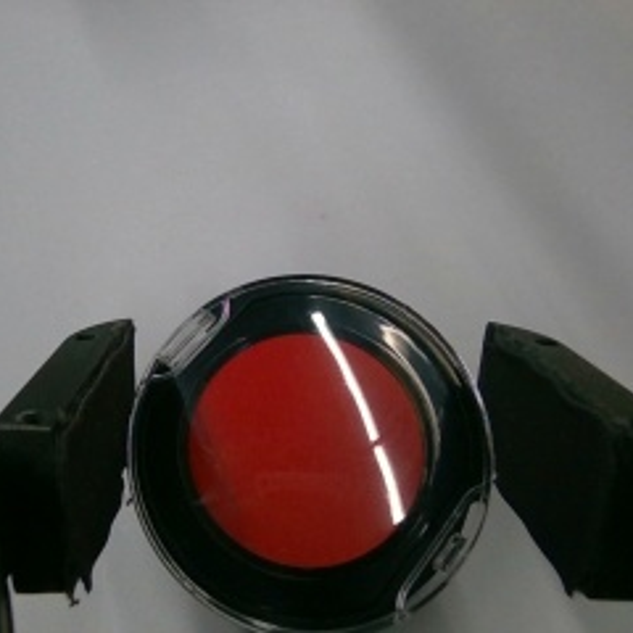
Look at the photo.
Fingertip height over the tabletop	0.03 m.
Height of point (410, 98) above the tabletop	0.00 m.
